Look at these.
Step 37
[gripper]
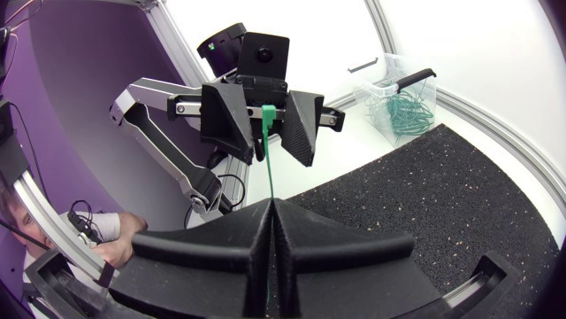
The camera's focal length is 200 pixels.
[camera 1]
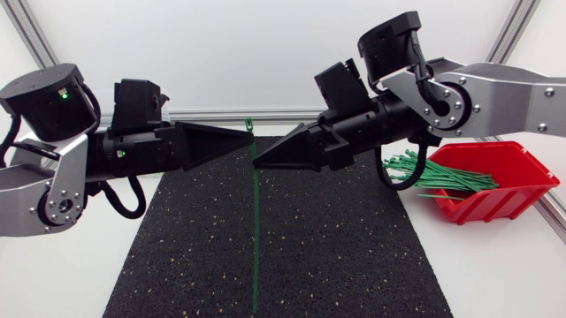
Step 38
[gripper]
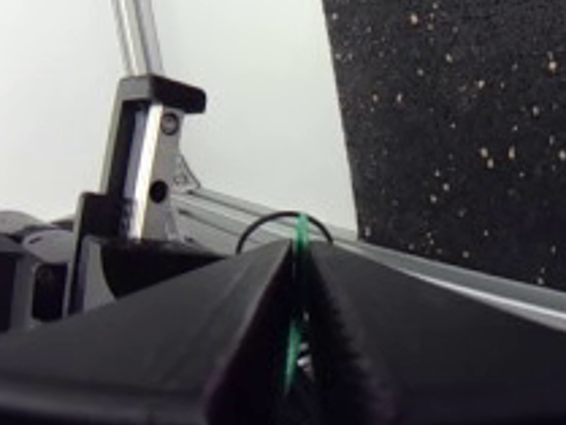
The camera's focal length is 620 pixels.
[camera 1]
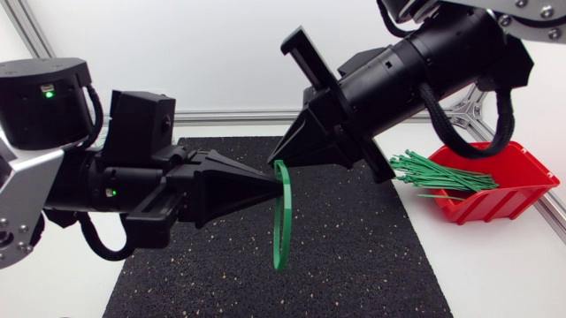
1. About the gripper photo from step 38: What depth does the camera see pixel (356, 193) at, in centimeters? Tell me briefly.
Pixel (356, 193) has a depth from the camera of 53.3cm.
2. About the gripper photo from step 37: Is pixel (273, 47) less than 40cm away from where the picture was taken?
Yes.
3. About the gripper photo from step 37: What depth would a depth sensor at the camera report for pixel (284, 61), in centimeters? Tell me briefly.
The distance between the lens and pixel (284, 61) is 17.6cm.
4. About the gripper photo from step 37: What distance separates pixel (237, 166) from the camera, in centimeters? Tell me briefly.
Pixel (237, 166) sits 69.4cm from the camera.
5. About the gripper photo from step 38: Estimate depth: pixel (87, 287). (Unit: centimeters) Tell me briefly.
The distance between the lens and pixel (87, 287) is 15.3cm.
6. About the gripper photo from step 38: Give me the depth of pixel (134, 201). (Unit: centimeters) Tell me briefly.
The camera is separated from pixel (134, 201) by 17.6cm.
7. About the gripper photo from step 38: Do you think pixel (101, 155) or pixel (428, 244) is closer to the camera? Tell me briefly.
Between pixel (101, 155) and pixel (428, 244), the one more in the foreground is pixel (428, 244).
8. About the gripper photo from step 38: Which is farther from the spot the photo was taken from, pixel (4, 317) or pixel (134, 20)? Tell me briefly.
Between pixel (4, 317) and pixel (134, 20), the object deeper in the scene is pixel (134, 20).
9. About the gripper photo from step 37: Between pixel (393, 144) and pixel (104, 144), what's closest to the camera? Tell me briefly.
Of pixel (393, 144) and pixel (104, 144), the shallower in depth is pixel (393, 144).
